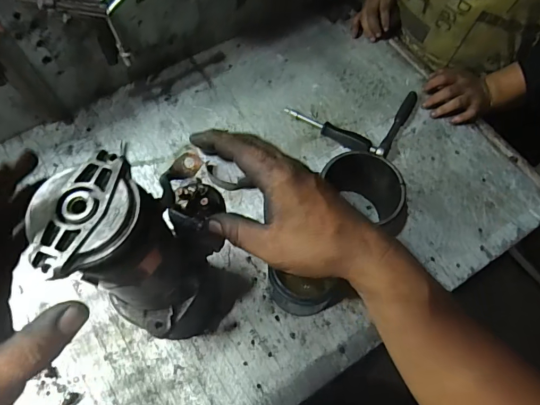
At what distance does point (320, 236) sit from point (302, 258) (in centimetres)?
2.2

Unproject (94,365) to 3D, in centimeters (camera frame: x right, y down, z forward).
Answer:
(-22.6, 21.1, 52.5)

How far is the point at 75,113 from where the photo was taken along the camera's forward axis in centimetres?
69.0

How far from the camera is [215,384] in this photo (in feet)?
1.697

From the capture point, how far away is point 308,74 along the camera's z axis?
28.24 inches

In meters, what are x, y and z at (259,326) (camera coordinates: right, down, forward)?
(-0.015, 0.167, 0.548)

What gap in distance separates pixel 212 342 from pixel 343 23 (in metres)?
0.609

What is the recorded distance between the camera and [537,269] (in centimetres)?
149.7

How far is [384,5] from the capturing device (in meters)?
0.703

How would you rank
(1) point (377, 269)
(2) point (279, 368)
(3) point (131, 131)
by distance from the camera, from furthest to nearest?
(3) point (131, 131) → (2) point (279, 368) → (1) point (377, 269)

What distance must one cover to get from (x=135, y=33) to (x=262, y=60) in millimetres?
220

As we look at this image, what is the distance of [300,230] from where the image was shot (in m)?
0.297

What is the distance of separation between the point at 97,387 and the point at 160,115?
16.55 inches

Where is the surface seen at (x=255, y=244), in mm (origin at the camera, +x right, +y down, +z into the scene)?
(-11, 32, 311)

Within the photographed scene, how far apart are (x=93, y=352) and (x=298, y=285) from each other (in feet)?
0.926

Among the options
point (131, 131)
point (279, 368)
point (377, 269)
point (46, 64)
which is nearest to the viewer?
point (377, 269)

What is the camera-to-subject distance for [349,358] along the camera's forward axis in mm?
532

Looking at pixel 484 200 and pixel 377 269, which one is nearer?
pixel 377 269

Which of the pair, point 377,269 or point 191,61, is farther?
point 191,61

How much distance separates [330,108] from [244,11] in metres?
0.225

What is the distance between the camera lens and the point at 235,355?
531mm

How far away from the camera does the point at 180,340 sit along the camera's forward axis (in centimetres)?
53.8

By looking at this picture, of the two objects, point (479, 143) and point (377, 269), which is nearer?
point (377, 269)
